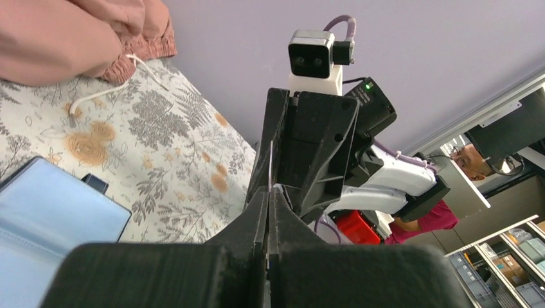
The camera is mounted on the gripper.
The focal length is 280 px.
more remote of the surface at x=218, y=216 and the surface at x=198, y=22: the surface at x=198, y=22
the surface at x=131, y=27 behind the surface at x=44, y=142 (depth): 15 cm
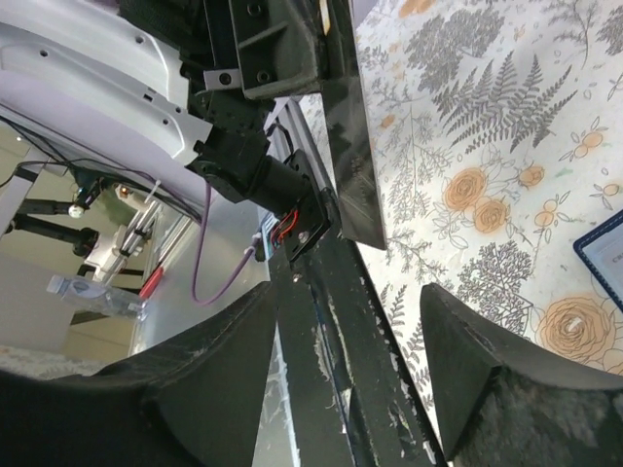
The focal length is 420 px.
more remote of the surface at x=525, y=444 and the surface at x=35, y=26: the surface at x=35, y=26
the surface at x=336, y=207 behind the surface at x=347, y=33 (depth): 35 cm
